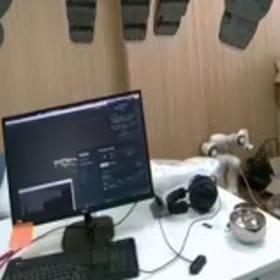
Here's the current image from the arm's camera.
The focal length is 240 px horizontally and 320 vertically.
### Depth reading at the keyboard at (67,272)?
The camera is 75.3 cm from the keyboard at (67,272).

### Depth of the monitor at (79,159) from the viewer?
Maybe 92.0 cm.

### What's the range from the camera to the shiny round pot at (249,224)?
81.3 cm.

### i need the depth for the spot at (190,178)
The camera is 110.5 cm from the spot at (190,178).

